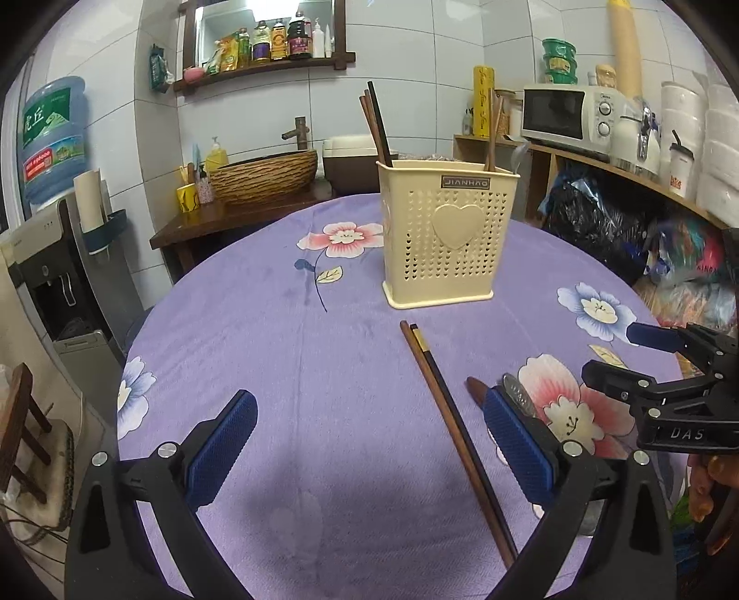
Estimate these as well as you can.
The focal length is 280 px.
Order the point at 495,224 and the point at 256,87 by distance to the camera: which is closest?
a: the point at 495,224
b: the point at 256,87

a

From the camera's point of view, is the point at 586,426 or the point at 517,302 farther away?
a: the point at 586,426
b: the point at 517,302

b

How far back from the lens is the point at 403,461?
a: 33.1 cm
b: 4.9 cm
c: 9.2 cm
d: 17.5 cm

d

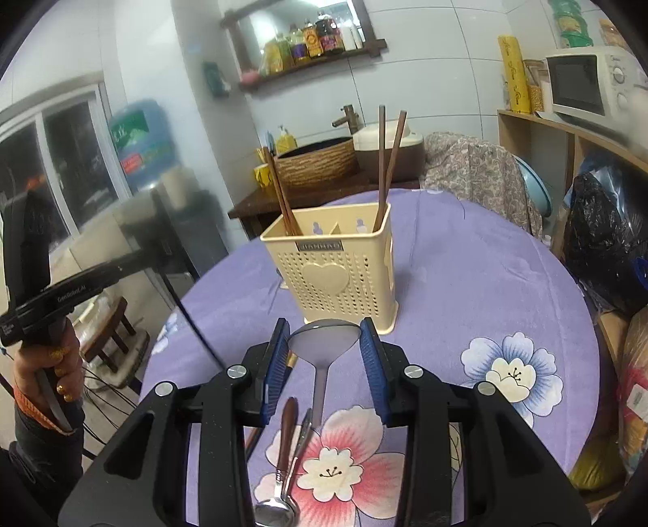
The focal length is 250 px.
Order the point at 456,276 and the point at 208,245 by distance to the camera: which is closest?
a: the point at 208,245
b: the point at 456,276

b

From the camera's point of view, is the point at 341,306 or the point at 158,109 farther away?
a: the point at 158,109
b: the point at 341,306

a

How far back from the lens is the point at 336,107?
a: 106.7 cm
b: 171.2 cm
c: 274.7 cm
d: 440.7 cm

a

